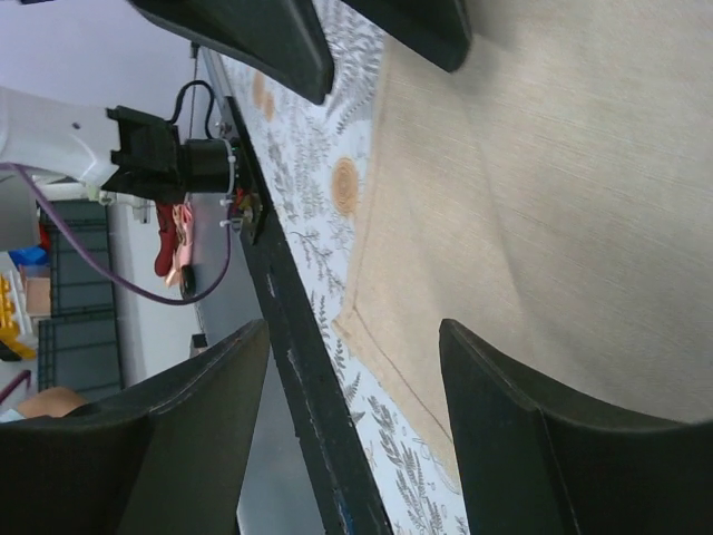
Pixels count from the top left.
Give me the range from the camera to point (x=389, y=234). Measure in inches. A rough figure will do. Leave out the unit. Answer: 10
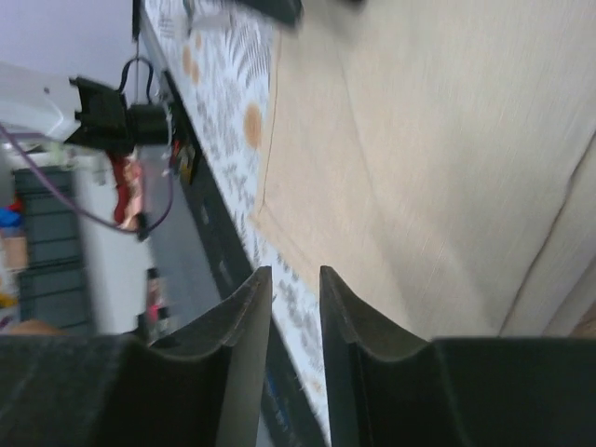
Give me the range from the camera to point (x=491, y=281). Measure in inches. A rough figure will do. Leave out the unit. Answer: 6
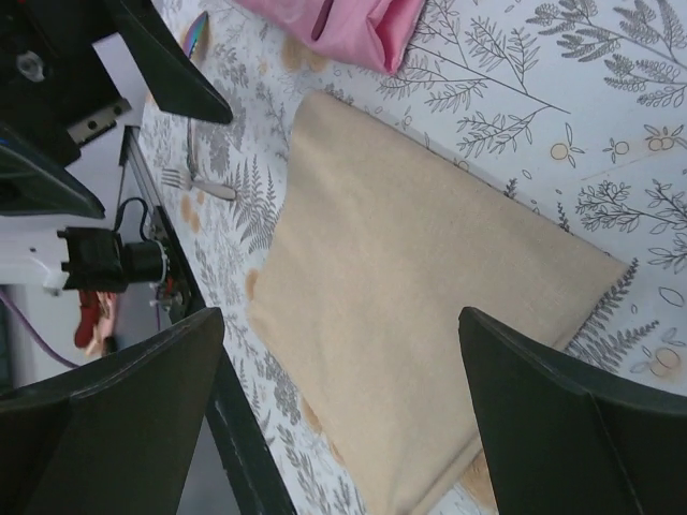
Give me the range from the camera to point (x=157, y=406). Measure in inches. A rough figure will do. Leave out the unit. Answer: 4
